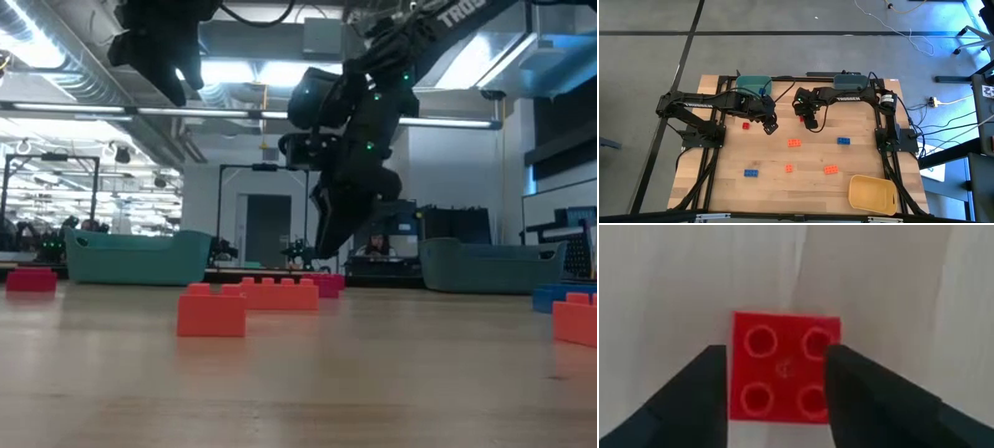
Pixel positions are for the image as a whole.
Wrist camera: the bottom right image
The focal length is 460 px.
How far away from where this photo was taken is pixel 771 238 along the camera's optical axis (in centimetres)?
15.0

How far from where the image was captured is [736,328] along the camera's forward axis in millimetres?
133

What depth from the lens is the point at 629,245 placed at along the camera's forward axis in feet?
0.47

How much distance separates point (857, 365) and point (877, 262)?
0.07 metres

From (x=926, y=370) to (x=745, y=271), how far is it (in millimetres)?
69

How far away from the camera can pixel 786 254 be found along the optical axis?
0.495ft

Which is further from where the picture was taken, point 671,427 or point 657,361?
point 657,361

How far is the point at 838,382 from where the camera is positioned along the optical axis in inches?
4.08

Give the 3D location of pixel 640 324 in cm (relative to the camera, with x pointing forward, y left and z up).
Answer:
(14.5, 5.1, 0.4)

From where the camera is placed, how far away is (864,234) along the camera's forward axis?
0.15 meters

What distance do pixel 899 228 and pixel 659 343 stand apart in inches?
3.45

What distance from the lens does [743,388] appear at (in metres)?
0.13

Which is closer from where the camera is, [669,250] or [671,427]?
[671,427]

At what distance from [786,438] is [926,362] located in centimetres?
5.3

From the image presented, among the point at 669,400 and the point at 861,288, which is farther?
the point at 861,288

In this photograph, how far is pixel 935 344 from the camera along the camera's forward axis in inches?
6.41

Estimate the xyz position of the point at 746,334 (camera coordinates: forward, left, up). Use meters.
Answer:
(0.132, 0.015, 0.001)

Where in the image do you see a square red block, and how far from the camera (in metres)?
(783, 368), 0.132 metres
